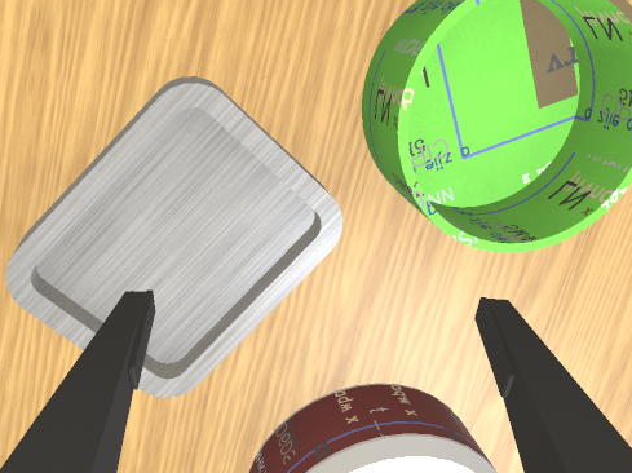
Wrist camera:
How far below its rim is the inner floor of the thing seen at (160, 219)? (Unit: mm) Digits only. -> 8
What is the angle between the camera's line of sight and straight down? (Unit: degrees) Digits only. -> 25
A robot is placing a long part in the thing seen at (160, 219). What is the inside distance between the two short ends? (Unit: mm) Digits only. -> 68
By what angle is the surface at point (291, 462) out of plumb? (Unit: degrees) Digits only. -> 0
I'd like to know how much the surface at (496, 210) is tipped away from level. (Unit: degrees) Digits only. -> 88
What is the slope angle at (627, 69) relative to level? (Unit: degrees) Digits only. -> 90
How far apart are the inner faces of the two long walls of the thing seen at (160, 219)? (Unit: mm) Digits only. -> 53
